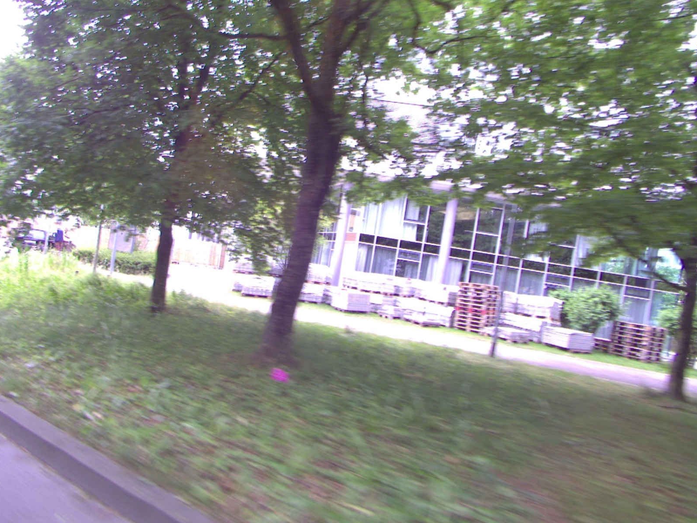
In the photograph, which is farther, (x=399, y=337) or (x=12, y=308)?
(x=399, y=337)

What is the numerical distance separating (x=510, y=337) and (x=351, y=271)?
1035 cm

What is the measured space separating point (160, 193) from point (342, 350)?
3.91 m

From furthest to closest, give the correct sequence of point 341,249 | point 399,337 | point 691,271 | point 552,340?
1. point 341,249
2. point 552,340
3. point 399,337
4. point 691,271

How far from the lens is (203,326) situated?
7.79m

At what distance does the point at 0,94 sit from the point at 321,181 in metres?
3.88

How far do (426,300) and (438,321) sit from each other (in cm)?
199

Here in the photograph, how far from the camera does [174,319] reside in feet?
25.3

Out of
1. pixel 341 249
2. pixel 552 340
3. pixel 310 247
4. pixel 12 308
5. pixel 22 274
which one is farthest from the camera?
pixel 341 249

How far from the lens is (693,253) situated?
7.87 meters

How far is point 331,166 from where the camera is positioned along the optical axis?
5.22 m

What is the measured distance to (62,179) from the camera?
6113mm

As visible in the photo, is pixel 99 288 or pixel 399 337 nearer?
pixel 99 288

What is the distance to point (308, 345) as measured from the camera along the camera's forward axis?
7693 mm

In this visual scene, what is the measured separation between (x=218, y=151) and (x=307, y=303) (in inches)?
421

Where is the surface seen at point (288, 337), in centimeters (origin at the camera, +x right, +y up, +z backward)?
(-75, -92, -533)

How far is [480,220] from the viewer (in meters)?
27.3

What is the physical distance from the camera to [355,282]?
19.2 meters

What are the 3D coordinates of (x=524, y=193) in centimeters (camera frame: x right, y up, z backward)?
(360, 135, -900)

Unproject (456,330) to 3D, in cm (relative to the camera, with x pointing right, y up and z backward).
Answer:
(392, -241, -1566)

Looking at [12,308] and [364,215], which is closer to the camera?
[12,308]

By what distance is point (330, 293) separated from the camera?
1813 cm

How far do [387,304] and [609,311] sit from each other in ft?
25.3
